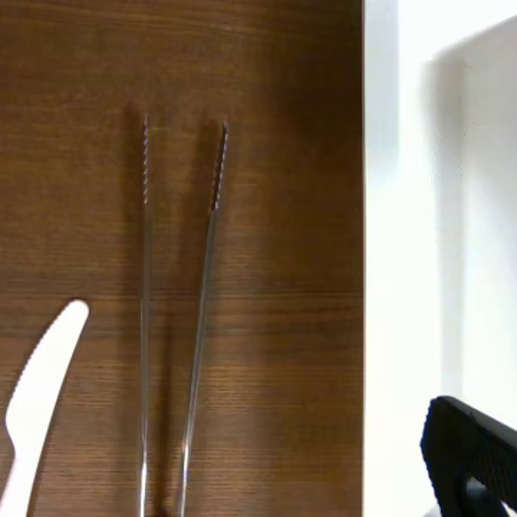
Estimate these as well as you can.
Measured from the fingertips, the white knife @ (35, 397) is 17.1 centimeters away.
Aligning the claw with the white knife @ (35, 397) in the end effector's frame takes 8.7 centimeters to the left and 9.6 centimeters down.
